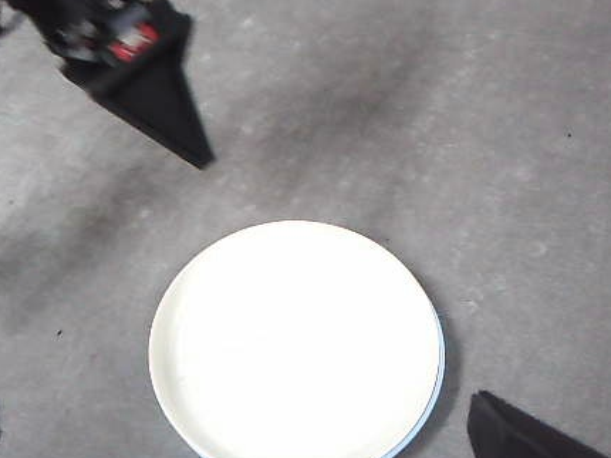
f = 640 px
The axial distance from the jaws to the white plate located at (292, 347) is 31.3 cm.
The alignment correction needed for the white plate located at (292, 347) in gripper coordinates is 4.3 cm right and 16.0 cm down.
